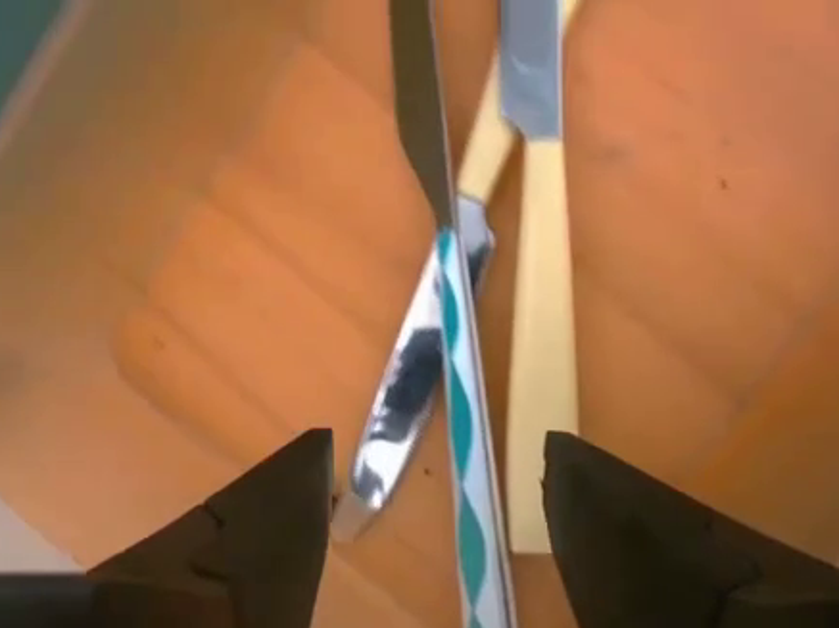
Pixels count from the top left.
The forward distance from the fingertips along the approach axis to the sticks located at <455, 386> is 2.6 inches.
